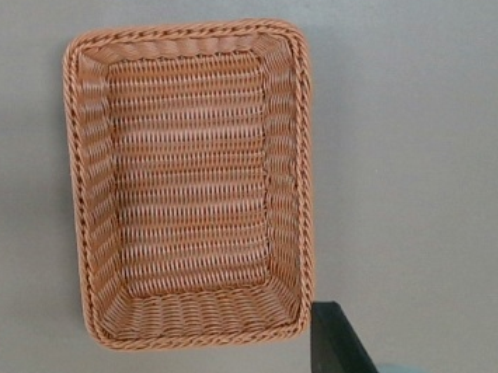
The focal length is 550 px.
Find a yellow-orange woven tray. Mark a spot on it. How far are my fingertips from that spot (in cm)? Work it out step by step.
Where the fingertips would meet: pixel (151, 313), depth ≈ 16.4 cm
Yellow-orange woven tray: pixel (188, 114), depth ≈ 60.1 cm
Ahead = object depth − fingertip depth = 60.1 − 16.4 = 43.7 cm
Right of the fingertips ≈ 1.2 cm
Down from the fingertips ≈ -6.1 cm
Total distance = √(ahead² + right² + down²) = √(43.7² + 1.2² + (-6.1)²) = 44.1 cm
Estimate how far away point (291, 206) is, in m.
0.576
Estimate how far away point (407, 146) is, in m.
0.609
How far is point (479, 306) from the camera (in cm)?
63.6
